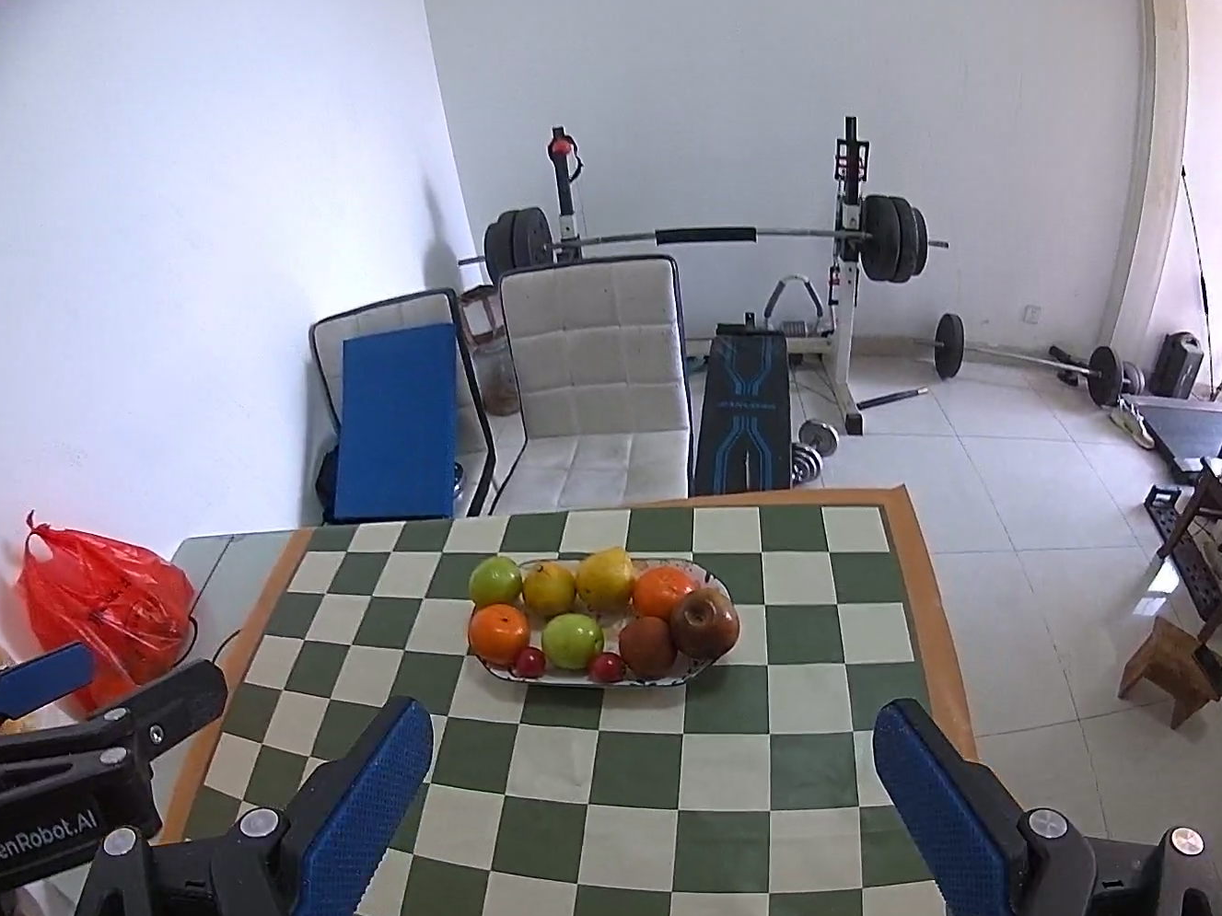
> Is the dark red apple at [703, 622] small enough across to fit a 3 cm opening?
No
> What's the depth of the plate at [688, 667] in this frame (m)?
The depth is 0.528 m.
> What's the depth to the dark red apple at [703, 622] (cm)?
Roughly 49.1 cm.
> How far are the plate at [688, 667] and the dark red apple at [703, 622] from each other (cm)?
Around 6.2 cm.
